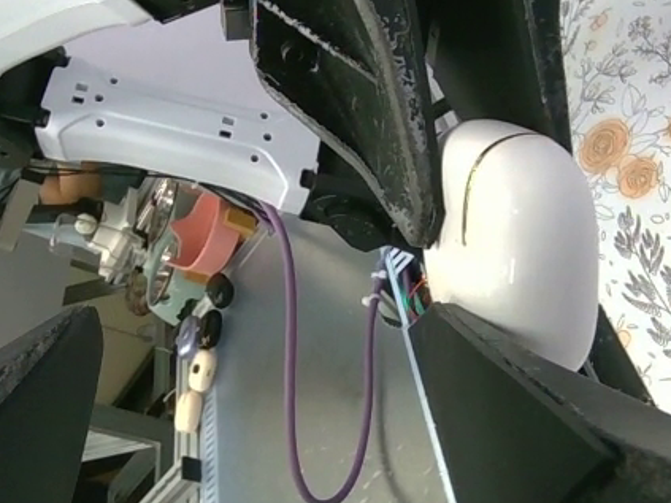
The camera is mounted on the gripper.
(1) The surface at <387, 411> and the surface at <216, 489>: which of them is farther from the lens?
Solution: The surface at <216, 489>.
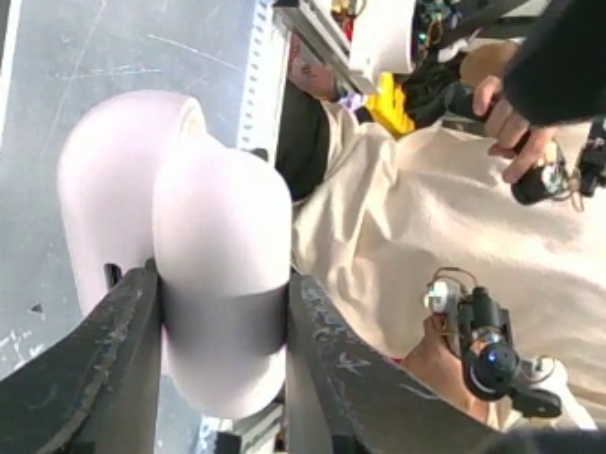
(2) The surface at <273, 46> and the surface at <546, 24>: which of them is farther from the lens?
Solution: The surface at <273, 46>.
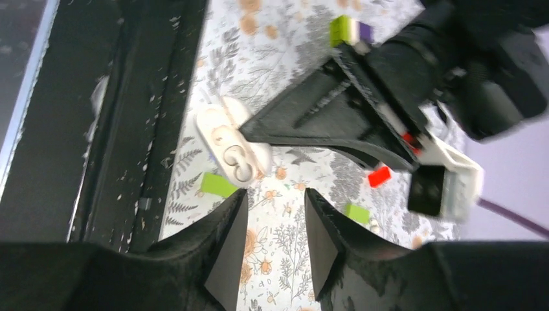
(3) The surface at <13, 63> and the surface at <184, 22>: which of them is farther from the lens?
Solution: The surface at <184, 22>.
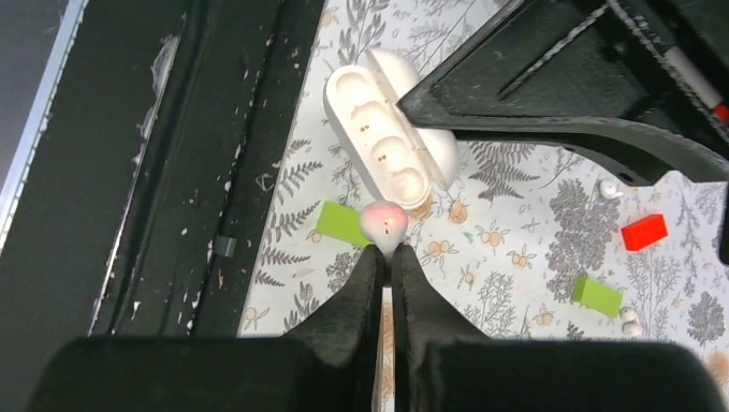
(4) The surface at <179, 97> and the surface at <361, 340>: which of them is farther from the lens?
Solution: The surface at <179, 97>.
